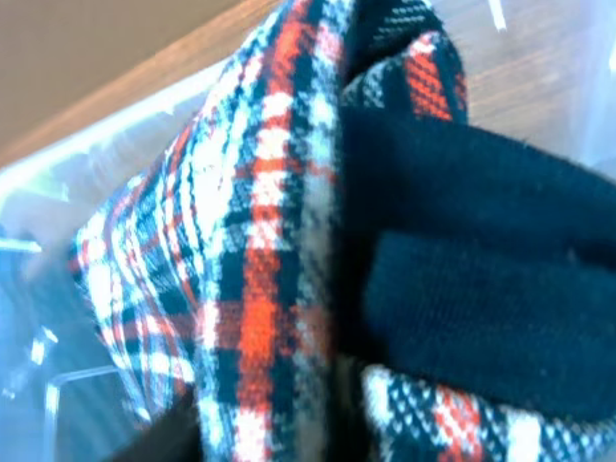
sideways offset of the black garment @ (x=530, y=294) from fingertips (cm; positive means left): -2.9
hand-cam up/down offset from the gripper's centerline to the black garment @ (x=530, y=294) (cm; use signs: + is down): -3.8
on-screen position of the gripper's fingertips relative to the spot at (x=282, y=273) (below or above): below
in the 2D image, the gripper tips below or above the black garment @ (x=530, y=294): below
